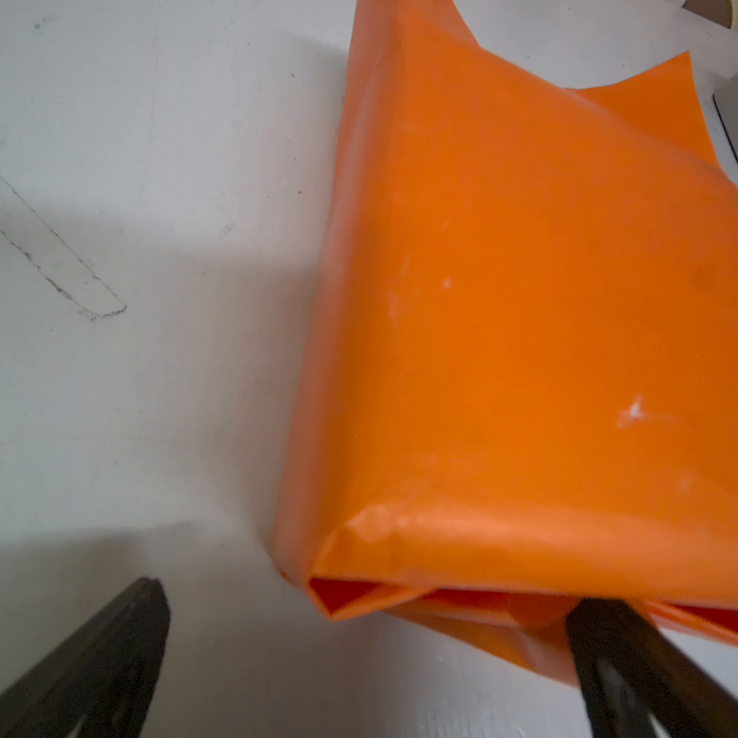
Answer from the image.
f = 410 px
[INFO] L/R of the orange paper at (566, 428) w.r.t. gripper: right
[INFO] the orange paper approach-axis distance ahead of gripper: 1cm
[INFO] Cam view up-or-down from the tool axis for the orange paper: up
